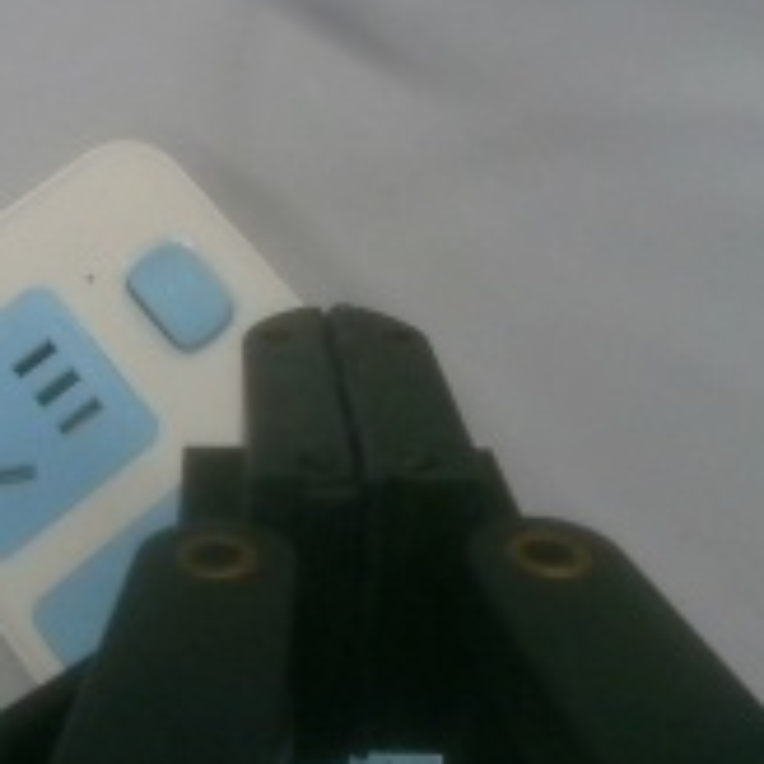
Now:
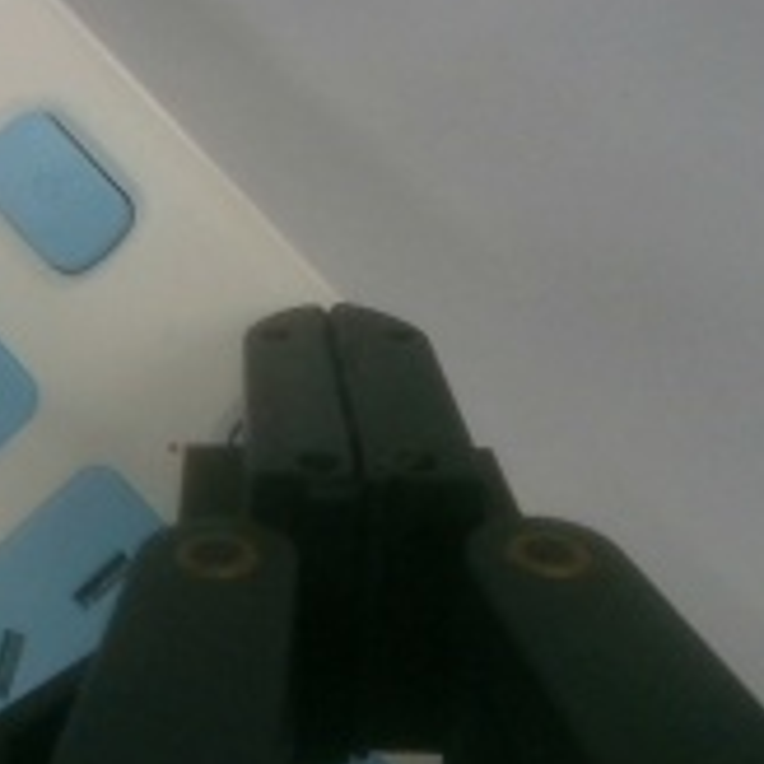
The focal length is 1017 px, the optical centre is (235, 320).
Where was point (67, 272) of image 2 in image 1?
[184, 348]
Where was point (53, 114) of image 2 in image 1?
[182, 246]
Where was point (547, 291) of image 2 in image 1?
[507, 410]
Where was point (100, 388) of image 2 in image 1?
[201, 427]
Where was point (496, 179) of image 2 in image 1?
[470, 330]
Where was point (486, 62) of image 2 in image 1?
[464, 251]
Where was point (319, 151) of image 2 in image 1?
[346, 303]
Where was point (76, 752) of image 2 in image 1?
on the gripper
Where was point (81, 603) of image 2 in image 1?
hidden
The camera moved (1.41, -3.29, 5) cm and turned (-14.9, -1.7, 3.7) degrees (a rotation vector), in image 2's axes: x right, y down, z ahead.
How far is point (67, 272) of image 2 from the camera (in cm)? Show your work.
Match in image 1: (184, 348)
Lens distortion: small
Corrected for the turn = (184, 348) rotated by (14.9, 1.7, -3.7) degrees = (207, 82)
Disparity in y = 82 − 272 = -190 px
Pixels from centre = 82 − 320 = -238 px
Depth = (focal length × move down − pixels from centre × move ahead) / disparity = (1017 × (-3.29) − (-238) × 5) / (-190) = (-3345.93 − (-1190)) / (-190) = -2155.93 / (-190) = 11.3 cm
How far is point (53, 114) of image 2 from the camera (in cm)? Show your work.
Match in image 1: (182, 246)
Lens distortion: small
Corrected for the turn = (182, 246) rotated by (14.9, 1.7, -3.7) degrees = (196, -28)
Disparity in x = 196 − 53 = 143 px
Pixels from centre = 196 − 235 = -39 px
Depth = (focal length × move right − pixels from centre × move ahead) / disparity = (1017 × 1.41 − (-39) × 5) / 143 = (1433.97 − (-195)) / 143 = 1628.97 / 143 = 11.4 cm
